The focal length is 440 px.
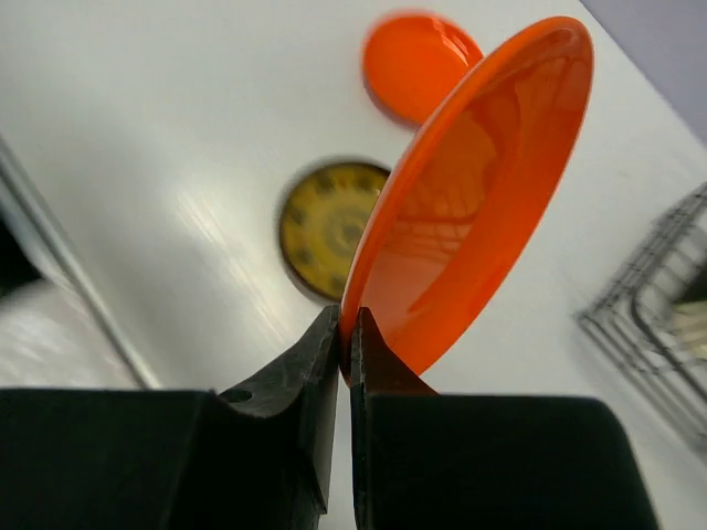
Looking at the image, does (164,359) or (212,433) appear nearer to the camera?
(212,433)

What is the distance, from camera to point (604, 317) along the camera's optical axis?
47.6 cm

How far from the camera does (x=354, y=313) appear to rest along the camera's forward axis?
12.5 cm

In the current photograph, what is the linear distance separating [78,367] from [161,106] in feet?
0.804

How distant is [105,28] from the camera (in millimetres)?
418

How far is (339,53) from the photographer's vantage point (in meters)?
0.480

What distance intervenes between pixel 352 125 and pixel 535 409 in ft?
1.494

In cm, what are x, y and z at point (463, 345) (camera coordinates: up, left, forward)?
(-8.2, -9.8, 42.5)

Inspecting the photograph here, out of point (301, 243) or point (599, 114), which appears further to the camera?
point (599, 114)

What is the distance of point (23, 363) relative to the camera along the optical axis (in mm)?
324

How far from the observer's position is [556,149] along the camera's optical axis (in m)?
0.191

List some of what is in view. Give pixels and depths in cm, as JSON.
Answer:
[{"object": "held orange plate", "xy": [475, 199], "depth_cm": 19.3}]

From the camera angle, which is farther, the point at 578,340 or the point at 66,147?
the point at 578,340

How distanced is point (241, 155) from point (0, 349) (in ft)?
0.816

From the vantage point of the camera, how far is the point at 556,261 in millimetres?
481

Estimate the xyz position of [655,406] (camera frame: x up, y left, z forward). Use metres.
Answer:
(-0.157, -0.316, 0.463)

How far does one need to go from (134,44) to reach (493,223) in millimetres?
409

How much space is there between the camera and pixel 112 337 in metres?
0.350
